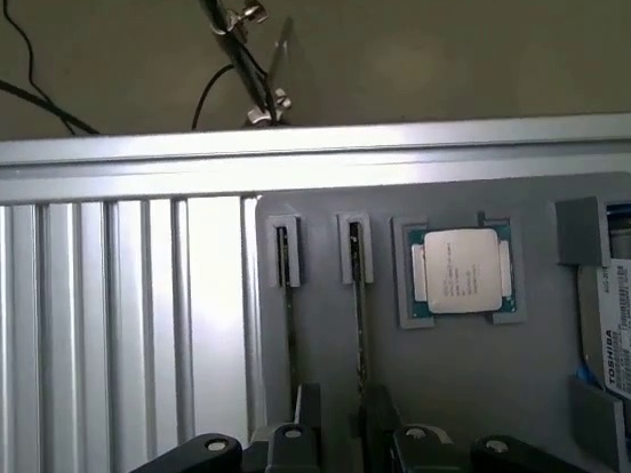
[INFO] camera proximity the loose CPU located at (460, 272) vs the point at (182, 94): loose CPU located at (460, 272)
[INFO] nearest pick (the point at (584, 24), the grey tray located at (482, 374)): grey tray located at (482, 374)
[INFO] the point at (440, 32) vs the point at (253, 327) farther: point at (440, 32)
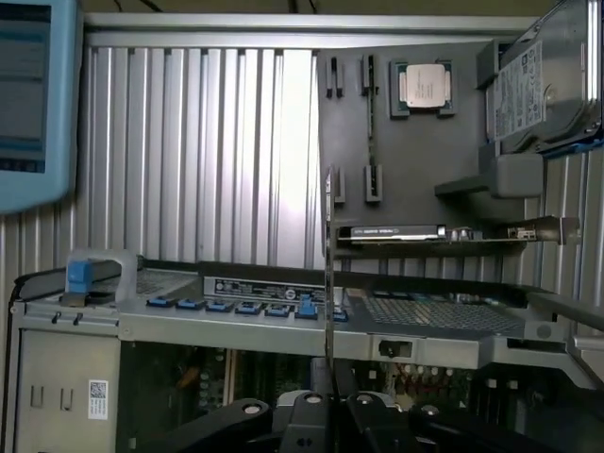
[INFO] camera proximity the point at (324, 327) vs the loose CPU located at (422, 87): point at (324, 327)
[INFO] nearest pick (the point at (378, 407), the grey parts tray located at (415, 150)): point at (378, 407)
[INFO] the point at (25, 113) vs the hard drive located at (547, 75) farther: point at (25, 113)
